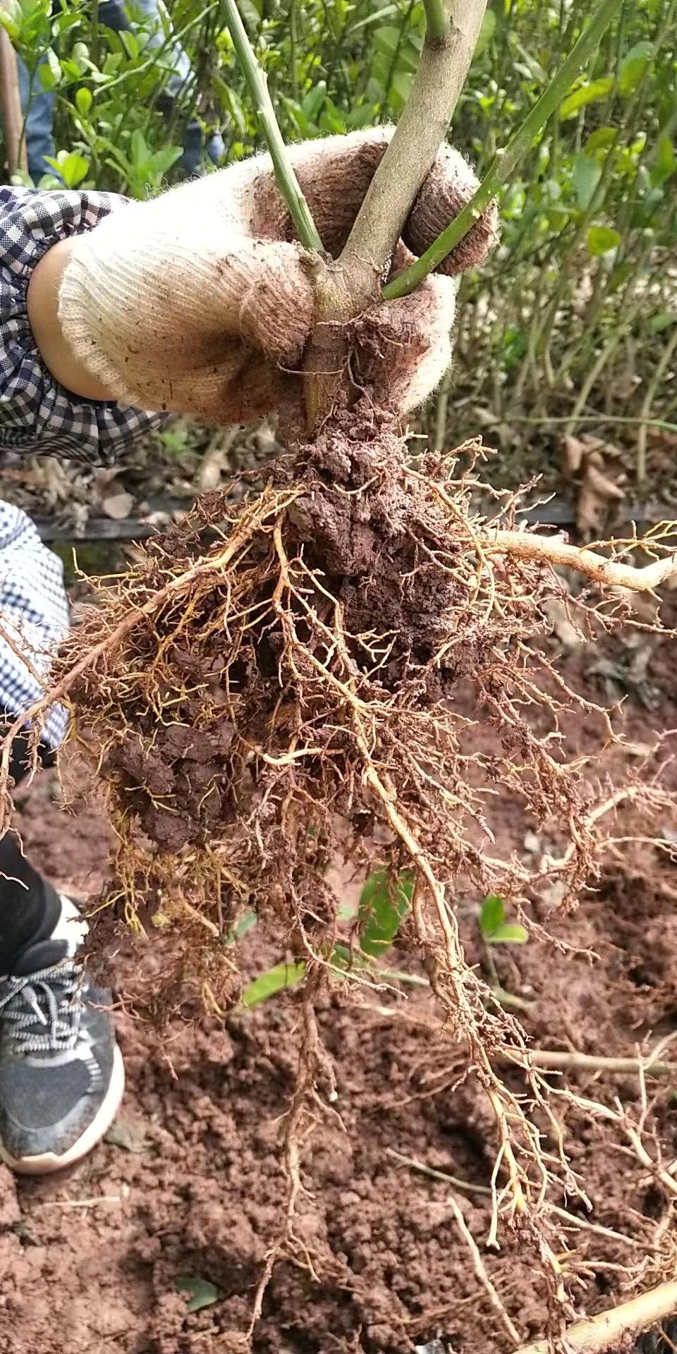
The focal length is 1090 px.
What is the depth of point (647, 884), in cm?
64.4
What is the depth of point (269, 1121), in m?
0.544
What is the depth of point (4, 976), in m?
0.577
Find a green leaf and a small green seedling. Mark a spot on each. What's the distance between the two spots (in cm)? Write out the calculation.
Green leaf: at (383, 909), depth ≈ 46.5 cm
Small green seedling: at (371, 934), depth ≈ 47.7 cm
Difference across the image ≈ 1.5 cm
Depth difference = 47.7 - 46.5 = 1.2 cm
Total distance = √(difference across the image² + depth difference²) = √(1.5² + 1.2²) = 1.9 cm
